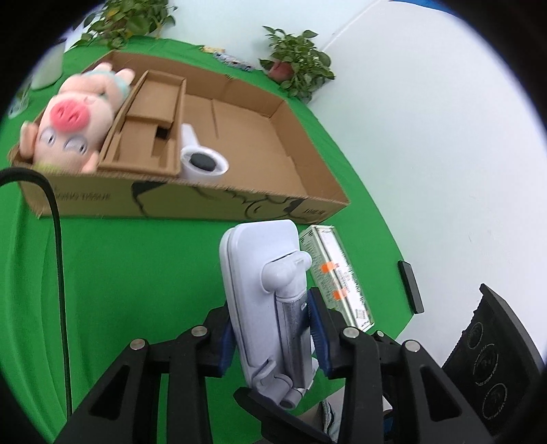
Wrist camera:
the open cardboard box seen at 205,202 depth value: 21 cm
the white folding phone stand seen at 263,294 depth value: 9 cm
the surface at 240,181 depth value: 31 cm
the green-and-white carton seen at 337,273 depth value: 29 cm
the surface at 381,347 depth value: 7 cm
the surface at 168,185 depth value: 16 cm
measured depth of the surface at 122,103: 16 cm
